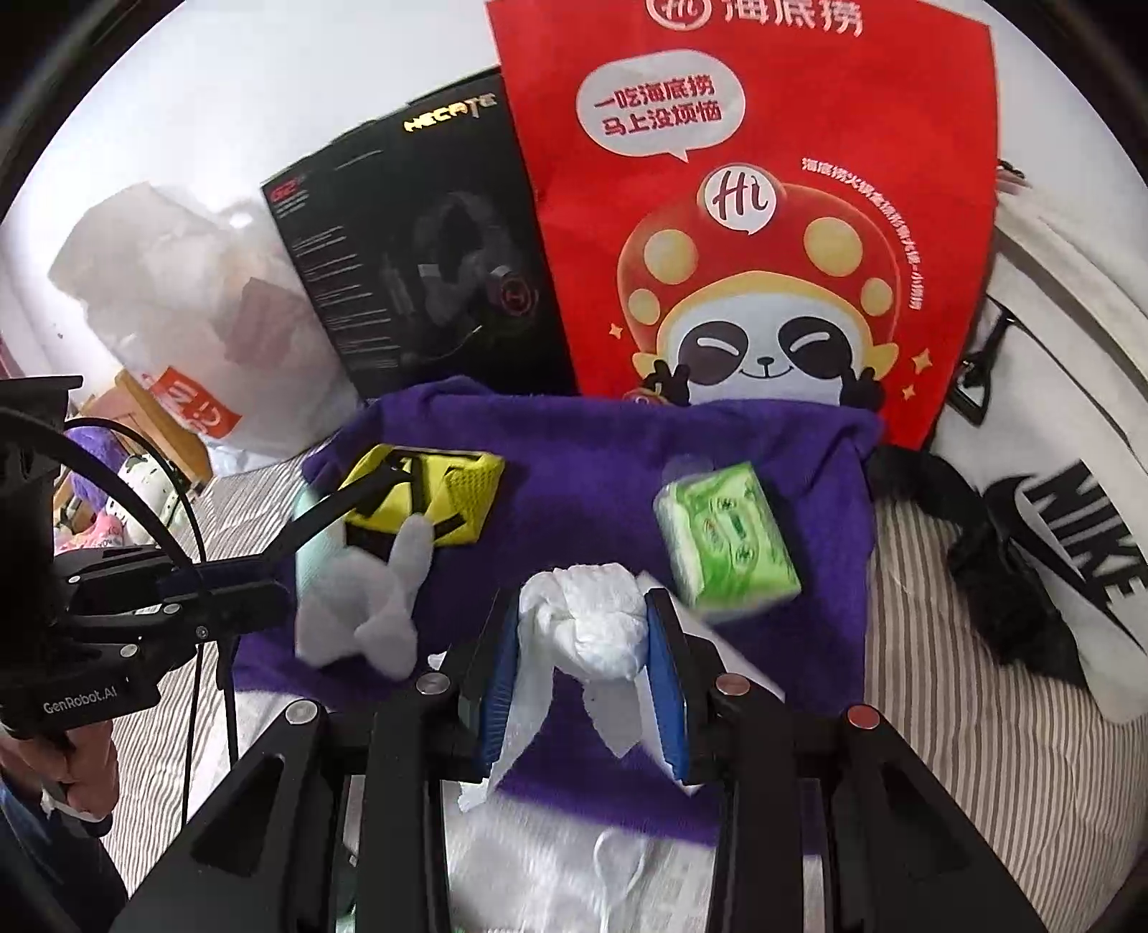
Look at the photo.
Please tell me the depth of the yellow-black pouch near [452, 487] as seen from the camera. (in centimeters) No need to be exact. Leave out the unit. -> 25
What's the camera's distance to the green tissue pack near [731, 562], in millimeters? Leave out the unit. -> 186
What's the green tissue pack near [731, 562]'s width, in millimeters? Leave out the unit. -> 52
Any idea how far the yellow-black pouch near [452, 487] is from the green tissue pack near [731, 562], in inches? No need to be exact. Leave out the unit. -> 6
